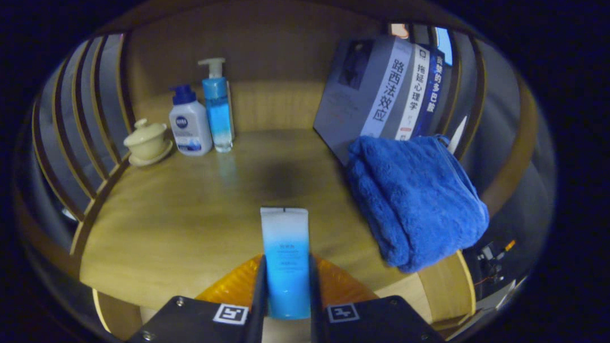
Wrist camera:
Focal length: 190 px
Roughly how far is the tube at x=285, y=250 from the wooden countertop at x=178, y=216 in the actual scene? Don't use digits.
fourteen centimetres
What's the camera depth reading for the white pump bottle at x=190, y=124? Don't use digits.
twenty-three centimetres
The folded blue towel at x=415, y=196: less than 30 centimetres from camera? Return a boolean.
true
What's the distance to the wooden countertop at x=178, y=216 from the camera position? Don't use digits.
seventeen centimetres
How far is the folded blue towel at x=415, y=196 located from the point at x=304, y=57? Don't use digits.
thirty-two centimetres
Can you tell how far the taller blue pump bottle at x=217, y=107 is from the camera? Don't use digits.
twenty-four centimetres
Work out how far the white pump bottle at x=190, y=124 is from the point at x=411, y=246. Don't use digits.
thirty-two centimetres
